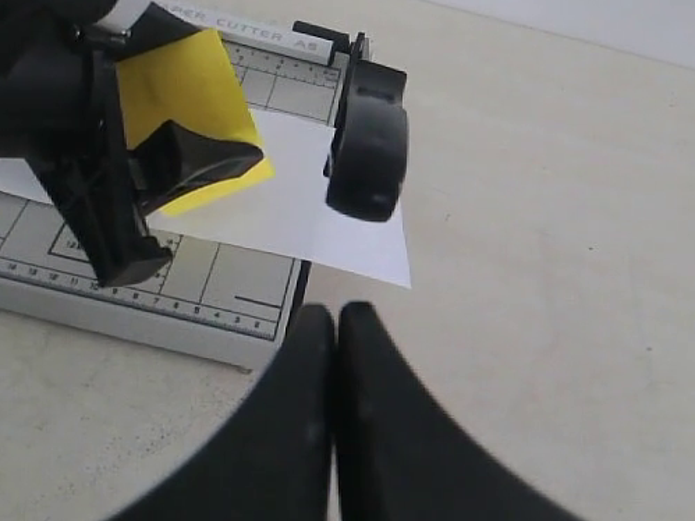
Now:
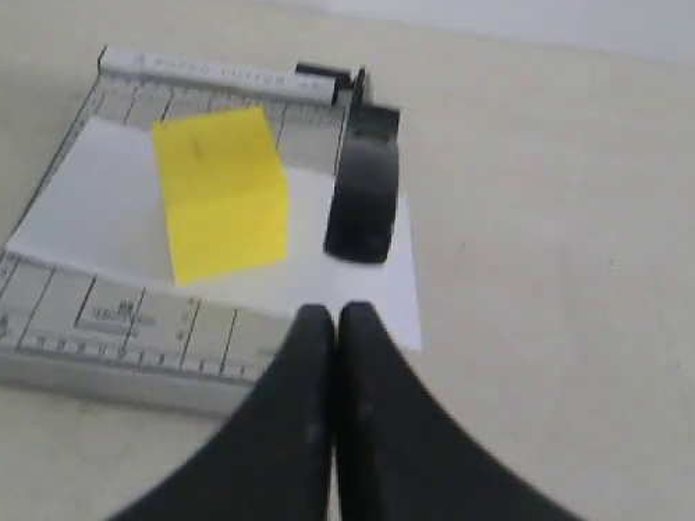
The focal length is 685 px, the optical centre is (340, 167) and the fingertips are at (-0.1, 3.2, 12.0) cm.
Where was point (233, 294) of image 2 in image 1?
[217, 232]
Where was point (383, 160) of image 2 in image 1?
[391, 119]
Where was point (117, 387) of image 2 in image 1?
[88, 319]
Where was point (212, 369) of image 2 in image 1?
[187, 309]
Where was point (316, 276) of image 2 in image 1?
[310, 223]
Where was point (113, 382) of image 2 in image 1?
[84, 313]
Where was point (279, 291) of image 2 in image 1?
[264, 237]
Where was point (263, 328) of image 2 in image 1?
[244, 272]
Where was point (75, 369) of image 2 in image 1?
[46, 297]
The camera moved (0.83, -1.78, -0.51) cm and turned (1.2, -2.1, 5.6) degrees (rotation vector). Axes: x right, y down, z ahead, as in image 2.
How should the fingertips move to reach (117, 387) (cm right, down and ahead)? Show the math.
In image 1: (88, 319)
Lens distortion: small
With the camera's turn undone = (88, 319) rotated by (-1.2, 2.1, -5.6) degrees = (131, 355)
Disparity in y = 355 − 387 = -32 px
Pixels from centre = 355 − 167 = 188 px
Depth = (focal length × move down − pixels from centre × move ahead) ÷ disparity = (685 × (-1.78) − 188 × (-0.51)) ÷ (-32) = (-1219.3 − (-95.88)) ÷ (-32) = -1123.42 ÷ (-32) = 35.1 cm
Right of the camera = (x − centre x) × depth ÷ focal length = (117 − 340) × 35.1 ÷ 685 = -11.4 cm
Down from the camera = (y − centre y) × depth ÷ focal length = (387 − 167) × 35.1 ÷ 685 = 11.3 cm
From the fingertips = (right, down, depth) − fingertips = (-11.4, 11.3, 35.1) − (-0.1, 3.2, 12.0) = (-11.3, 8.1, 23.1) cm
Would closing now pinch that exact spot? no
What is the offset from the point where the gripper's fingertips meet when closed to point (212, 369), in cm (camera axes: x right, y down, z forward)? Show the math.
In image 1: (187, 309)
Lens distortion: small
With the camera's turn undone = (187, 309) rotated by (-1.2, 2.1, -5.6) degrees = (228, 336)
Disparity in y = 336 − 369 = -33 px
Pixels from centre = 336 − 167 = 169 px
Depth = (focal length × move down − pixels from centre × move ahead) ÷ disparity = (685 × (-1.78) − 169 × (-0.51)) ÷ (-33) = (-1219.3 − (-86.19)) ÷ (-33) = -1133.11 ÷ (-33) = 34.3 cm
Right of the camera = (x − centre x) × depth ÷ focal length = (212 − 340) × 34.3 ÷ 685 = -6.4 cm
Down from the camera = (y − centre y) × depth ÷ focal length = (369 − 167) × 34.3 ÷ 685 = 10.1 cm
From the fingertips = (right, down, depth) − fingertips = (-6.4, 10.1, 34.3) − (-0.1, 3.2, 12.0) = (-6.3, 6.9, 22.3) cm
Would closing now pinch that exact spot? no
